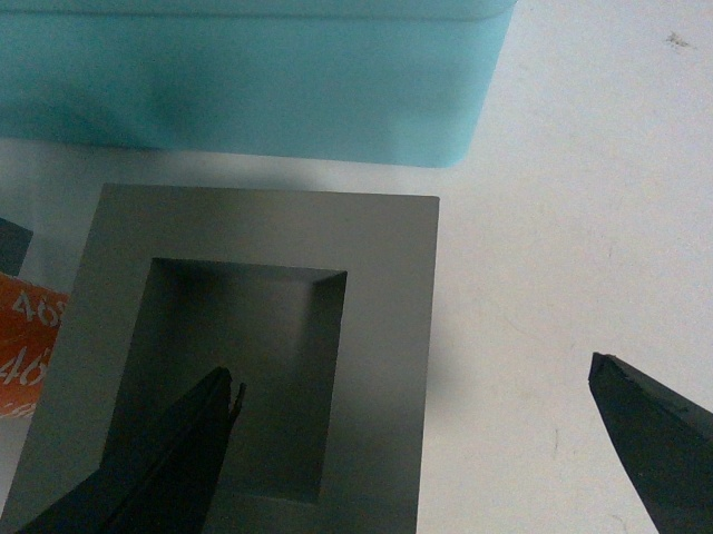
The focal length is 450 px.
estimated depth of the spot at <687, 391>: 16.2cm
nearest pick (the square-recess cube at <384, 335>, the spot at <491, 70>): the square-recess cube at <384, 335>
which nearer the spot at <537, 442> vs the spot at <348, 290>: the spot at <348, 290>
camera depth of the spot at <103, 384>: 10.4cm
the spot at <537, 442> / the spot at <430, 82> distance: 13.2cm
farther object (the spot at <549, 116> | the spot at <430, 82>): the spot at <549, 116>
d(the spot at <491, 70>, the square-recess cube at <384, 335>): 9.4cm
